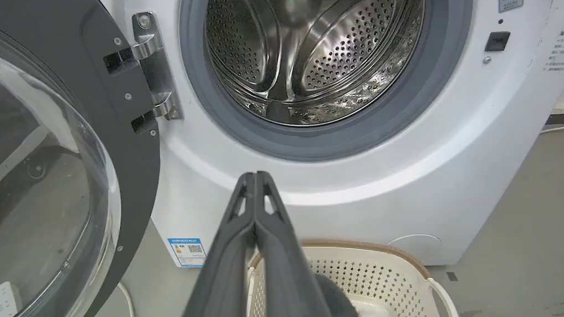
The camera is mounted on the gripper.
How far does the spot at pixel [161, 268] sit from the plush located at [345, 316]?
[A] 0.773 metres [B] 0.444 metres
B
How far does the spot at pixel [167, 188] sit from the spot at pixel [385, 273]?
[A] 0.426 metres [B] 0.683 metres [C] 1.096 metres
A
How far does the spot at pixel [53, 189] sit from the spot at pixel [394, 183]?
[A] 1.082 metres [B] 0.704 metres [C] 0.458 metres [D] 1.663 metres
C
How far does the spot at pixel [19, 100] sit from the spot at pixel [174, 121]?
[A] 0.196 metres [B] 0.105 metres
A
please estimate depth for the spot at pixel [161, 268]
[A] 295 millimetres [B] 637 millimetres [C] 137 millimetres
B
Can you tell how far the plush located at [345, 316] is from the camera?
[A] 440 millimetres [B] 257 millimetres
A
